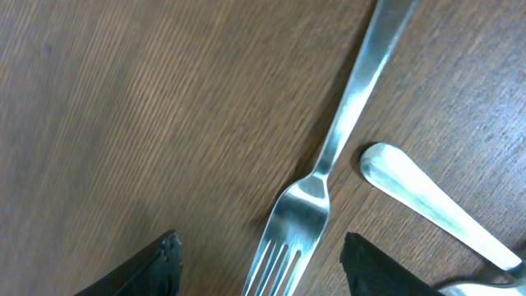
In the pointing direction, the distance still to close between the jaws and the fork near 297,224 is 0.032 m.
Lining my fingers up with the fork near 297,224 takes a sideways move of 0.018 m to the right.
